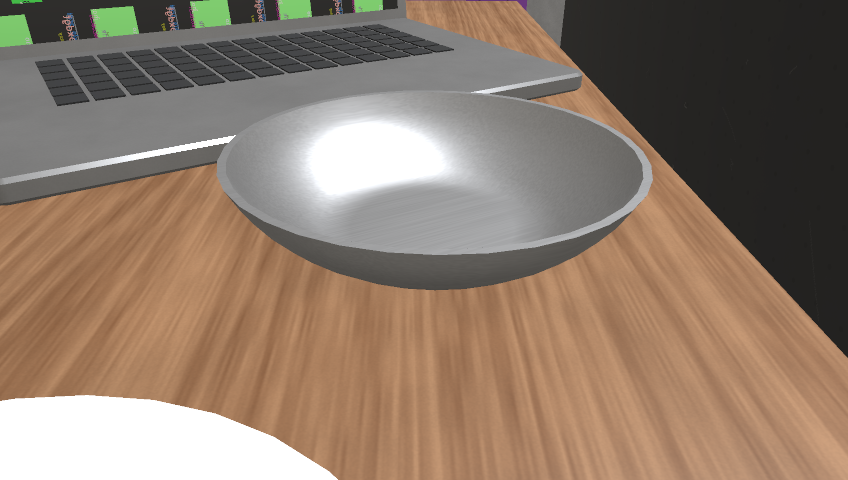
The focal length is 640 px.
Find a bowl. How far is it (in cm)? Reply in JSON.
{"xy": [434, 185], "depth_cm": 27.8}
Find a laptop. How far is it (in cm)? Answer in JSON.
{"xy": [210, 78], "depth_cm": 39.3}
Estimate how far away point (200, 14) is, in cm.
48.9
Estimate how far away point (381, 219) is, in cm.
24.9
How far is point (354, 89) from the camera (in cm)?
37.9
